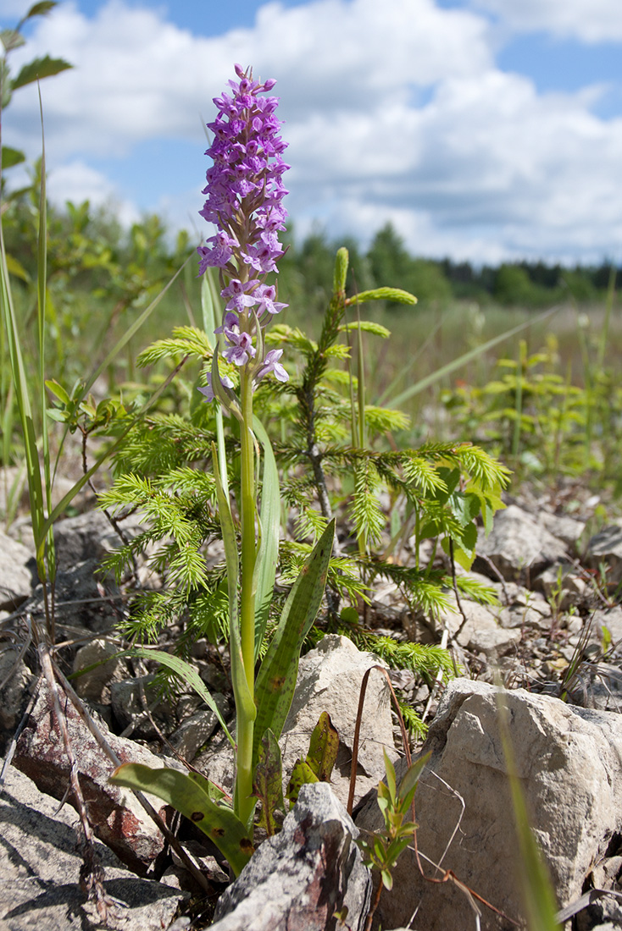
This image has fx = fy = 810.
Q1. Next, the distance between the blade of grass located at x=41, y=346 and the orchid leaf located at x=266, y=538.
1) 14 cm
2) 9 cm
3) 6 cm
4) 21 cm
A1. 1

Q2. Estimate the real-world distance between the dark-spotted leaf located at x=191, y=807 and the purple orchid flower spike located at x=245, y=222.
1) 21 cm
2) 42 cm
3) 83 cm
4) 167 cm
A2. 1

Q3. Check whether the distance from the camera to the orchid leaf located at x=266, y=538 is below 60 cm.
1) No
2) Yes
A3. 2

Q4. How long would a straight line from the gray rock located at x=341, y=703 to the green stem located at x=247, y=597 be?
1) 16 cm
2) 8 cm
A4. 2

Q5. From the camera's viewpoint, is the gray rock located at x=341, y=703 closer in than the dark-spotted leaf located at x=191, y=807?
1) No
2) Yes
A5. 1

